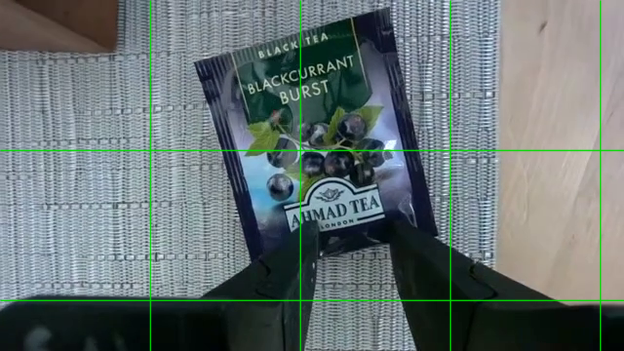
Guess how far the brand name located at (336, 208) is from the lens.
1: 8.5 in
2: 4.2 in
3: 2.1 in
2
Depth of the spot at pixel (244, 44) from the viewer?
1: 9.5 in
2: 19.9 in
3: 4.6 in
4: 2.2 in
3
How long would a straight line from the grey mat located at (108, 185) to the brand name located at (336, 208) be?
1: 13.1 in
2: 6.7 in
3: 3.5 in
3
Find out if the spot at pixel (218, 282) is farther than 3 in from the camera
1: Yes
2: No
1
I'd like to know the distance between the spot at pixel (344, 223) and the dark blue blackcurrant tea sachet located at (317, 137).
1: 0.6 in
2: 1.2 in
2
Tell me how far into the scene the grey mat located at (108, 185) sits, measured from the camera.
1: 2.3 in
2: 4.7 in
2
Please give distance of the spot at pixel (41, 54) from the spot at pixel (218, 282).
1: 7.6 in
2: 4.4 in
2
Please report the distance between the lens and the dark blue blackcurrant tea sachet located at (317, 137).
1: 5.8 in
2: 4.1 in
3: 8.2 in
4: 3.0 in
2
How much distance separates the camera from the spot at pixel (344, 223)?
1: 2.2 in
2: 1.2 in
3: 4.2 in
3
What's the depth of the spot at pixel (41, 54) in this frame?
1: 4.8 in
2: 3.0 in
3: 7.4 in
1
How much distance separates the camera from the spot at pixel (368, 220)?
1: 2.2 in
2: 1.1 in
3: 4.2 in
3
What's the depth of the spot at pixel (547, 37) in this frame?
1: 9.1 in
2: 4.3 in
2
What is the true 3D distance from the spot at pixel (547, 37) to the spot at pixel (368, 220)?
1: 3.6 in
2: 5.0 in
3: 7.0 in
1
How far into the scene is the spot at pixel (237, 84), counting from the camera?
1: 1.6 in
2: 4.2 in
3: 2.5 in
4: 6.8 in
2
